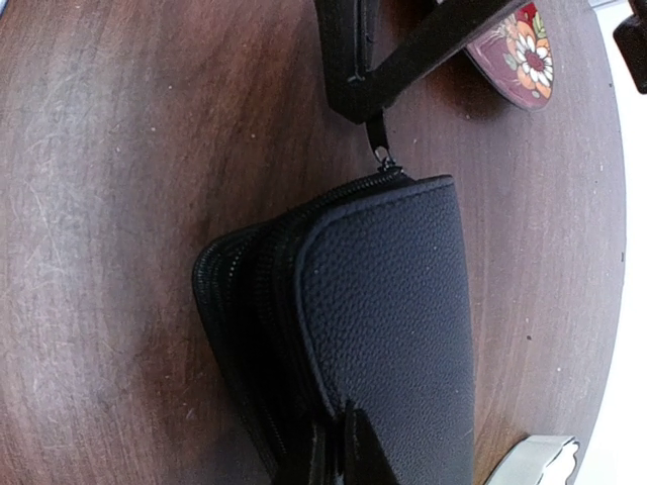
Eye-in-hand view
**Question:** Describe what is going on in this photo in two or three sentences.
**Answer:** A black, leather-textured zip-up case is on a brown wood-grain table with a curved edge, and a black gripper is at its zipper pull. Part of a dark red plate decorated with flowers shows near the top, and a white object is partly visible at the lower right.

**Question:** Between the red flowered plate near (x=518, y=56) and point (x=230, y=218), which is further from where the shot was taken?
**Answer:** That would be the red flowered plate near (x=518, y=56).

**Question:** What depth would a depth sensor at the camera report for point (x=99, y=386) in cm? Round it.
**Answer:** 9 centimeters from the camera.

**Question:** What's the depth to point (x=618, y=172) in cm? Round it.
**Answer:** Looks like 39 centimeters.

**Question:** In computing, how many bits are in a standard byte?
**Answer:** Eight bits

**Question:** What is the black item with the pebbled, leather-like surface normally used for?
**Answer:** Holding and carrying small belongings

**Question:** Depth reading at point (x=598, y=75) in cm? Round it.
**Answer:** Estimated at 36 centimeters.

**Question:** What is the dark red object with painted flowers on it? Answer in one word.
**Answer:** Plate

